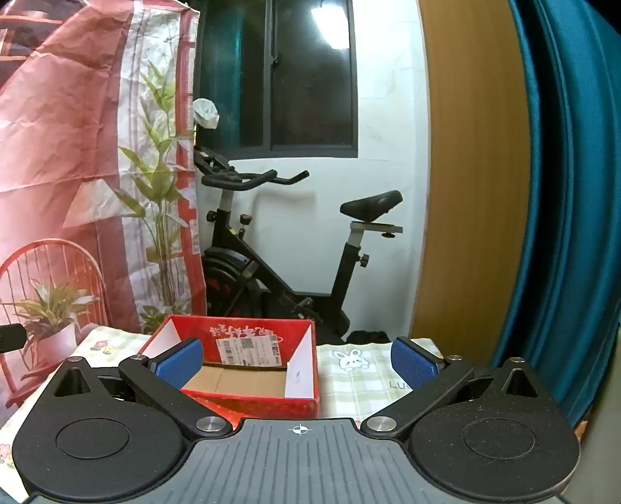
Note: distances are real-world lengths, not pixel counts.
How far do you reckon the spot at (439,201) is from the spot at (438,290)? A rough figure will do.
Looks like 0.25 m.

i need the depth for the spot at (439,201)
A rough figure will do.
0.67 m from the camera.

What's the camera depth reading for the spot at (326,79)? A rough figure will do.
Somewhere near 1.30 m.

How far into the scene is the spot at (132,109), counting from the camera? A rough figure will do.
About 0.72 m.

Guess how far the spot at (337,137) is from the lens. A rough figure will do.
Approximately 1.39 m.

What's the length of the vector from the spot at (337,137) to the spot at (103,178)? A rough figure will do.
Estimated: 1.14 m.

Give me the depth of the spot at (103,178). A rough figure will do.
Roughly 0.68 m.

